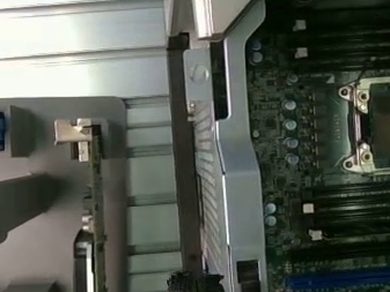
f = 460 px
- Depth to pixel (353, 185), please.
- 35.7cm
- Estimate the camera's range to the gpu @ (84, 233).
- 29.6cm
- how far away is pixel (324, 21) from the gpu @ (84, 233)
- 23.5cm
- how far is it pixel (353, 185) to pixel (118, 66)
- 20.7cm
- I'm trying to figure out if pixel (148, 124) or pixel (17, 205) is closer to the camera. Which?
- pixel (17, 205)
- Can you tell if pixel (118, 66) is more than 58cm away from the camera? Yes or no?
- no
